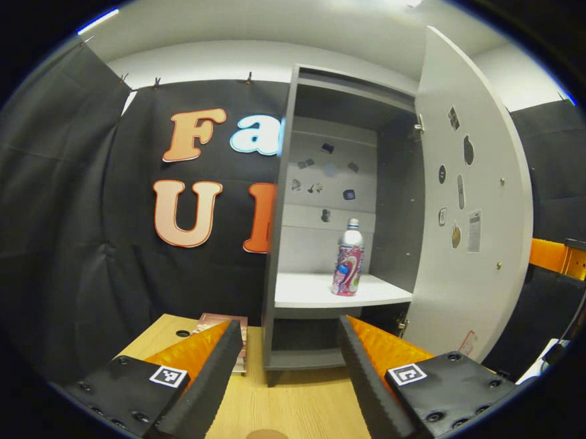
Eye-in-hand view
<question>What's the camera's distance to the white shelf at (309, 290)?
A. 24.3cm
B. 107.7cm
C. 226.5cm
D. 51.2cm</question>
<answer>D. 51.2cm</answer>
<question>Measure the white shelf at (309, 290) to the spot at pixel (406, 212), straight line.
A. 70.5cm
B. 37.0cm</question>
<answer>B. 37.0cm</answer>
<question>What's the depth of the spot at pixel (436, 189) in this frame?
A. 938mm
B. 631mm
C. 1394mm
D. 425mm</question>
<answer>D. 425mm</answer>
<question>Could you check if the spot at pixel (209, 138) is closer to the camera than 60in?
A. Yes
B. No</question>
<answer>A. Yes</answer>
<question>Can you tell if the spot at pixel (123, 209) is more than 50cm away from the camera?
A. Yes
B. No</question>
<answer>A. Yes</answer>
